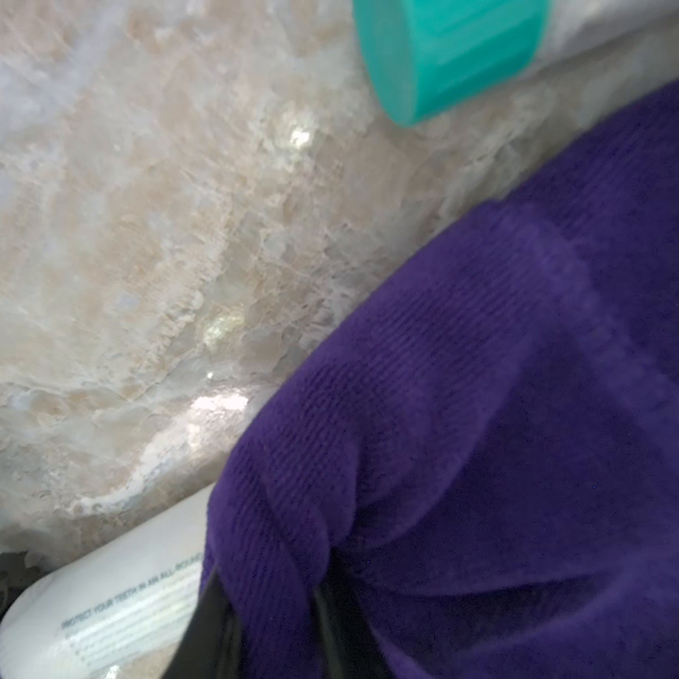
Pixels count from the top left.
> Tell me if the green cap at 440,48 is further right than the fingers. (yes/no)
Yes.
